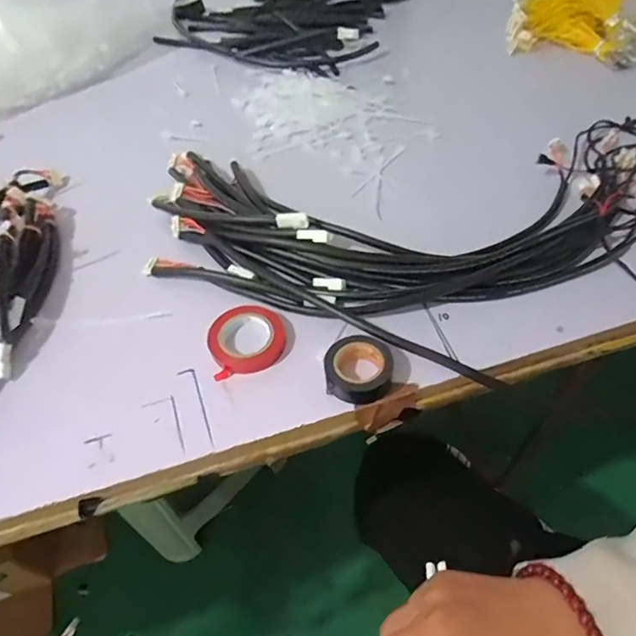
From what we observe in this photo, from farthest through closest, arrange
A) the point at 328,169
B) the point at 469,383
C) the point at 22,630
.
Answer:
the point at 22,630
the point at 328,169
the point at 469,383

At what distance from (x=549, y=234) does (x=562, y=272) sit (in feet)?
0.11

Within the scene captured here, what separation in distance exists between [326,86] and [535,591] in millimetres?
565

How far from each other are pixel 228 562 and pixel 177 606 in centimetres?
12.3

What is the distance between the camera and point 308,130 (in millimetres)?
570

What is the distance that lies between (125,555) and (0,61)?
87.3 centimetres

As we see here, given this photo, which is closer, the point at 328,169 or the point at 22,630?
the point at 328,169

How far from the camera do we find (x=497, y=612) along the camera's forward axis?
0.24 metres

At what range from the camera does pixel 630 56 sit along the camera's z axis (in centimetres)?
62.5

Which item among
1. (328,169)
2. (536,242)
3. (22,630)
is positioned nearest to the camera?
(536,242)

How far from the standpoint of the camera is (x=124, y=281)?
441 mm

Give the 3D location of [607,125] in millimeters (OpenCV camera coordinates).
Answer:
(320, -210, 528)

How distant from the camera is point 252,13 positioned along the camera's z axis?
777 mm

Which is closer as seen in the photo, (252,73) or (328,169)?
(328,169)

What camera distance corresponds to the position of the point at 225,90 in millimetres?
648

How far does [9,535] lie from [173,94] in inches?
21.10

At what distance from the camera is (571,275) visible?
1.322 ft

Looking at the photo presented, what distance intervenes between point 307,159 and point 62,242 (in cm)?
26.2

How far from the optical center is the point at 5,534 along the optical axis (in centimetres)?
32.3

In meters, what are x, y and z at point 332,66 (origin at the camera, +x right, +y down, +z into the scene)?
(0.022, -0.328, 0.666)

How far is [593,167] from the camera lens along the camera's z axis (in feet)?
1.63

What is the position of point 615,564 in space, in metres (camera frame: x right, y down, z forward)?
(0.174, 0.144, 0.255)
